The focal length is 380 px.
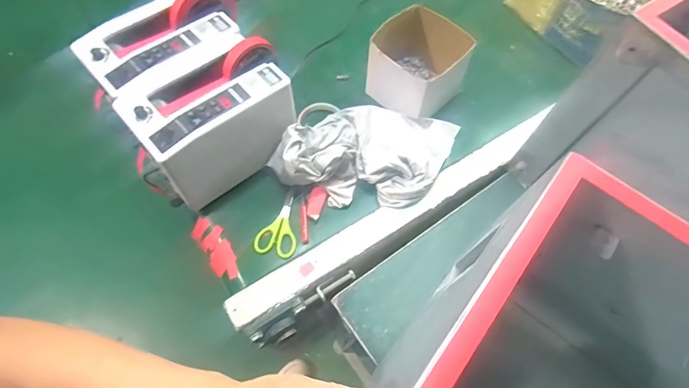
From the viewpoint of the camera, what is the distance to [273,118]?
575mm

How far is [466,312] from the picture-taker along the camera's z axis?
24.3 cm

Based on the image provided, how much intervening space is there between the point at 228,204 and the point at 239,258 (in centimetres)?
9.6

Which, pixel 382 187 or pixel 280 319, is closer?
pixel 280 319

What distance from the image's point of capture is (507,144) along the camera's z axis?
658 millimetres

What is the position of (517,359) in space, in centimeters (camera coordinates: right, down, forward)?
(22.3, 21.4, 47.7)

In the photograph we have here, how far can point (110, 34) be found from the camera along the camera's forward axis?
571 mm

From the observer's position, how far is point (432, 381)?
224 millimetres

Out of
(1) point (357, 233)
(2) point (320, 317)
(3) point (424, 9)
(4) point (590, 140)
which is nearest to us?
(4) point (590, 140)

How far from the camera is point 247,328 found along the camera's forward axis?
517 millimetres

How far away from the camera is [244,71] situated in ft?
1.81

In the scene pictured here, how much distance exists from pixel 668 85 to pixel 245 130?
50.4 cm

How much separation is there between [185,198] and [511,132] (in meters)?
0.55

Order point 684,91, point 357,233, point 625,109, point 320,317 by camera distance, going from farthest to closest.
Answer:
point 320,317 → point 357,233 → point 625,109 → point 684,91

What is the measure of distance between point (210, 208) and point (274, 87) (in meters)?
0.21

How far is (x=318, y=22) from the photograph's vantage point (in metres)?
0.78

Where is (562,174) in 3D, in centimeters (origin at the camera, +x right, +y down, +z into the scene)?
(16.9, -1.5, 28.8)

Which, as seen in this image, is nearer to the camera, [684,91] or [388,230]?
[684,91]

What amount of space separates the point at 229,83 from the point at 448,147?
0.36 metres

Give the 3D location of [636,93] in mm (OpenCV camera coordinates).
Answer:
(325, -111, 413)

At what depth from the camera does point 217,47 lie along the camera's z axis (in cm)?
56.8

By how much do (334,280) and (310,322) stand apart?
0.24 m

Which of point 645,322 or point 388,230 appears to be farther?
point 388,230
